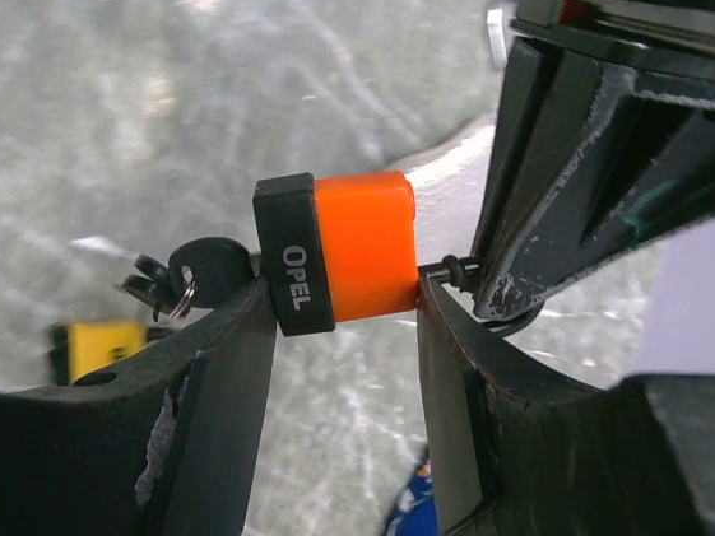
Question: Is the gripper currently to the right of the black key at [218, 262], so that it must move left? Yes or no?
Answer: yes

